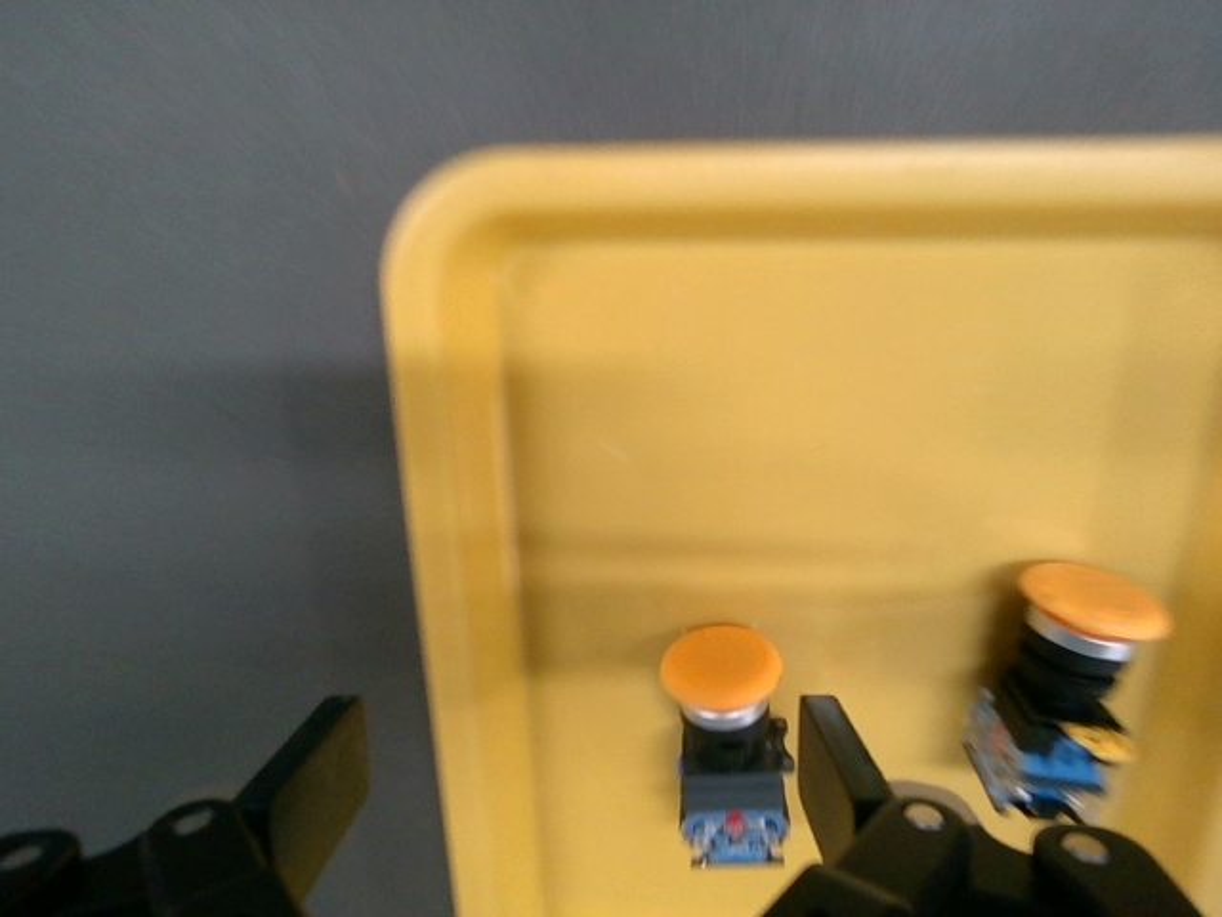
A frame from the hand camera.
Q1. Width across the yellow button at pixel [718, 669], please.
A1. 39 mm

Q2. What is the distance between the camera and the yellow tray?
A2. 229 mm

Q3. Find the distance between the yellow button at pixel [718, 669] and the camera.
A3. 239 mm

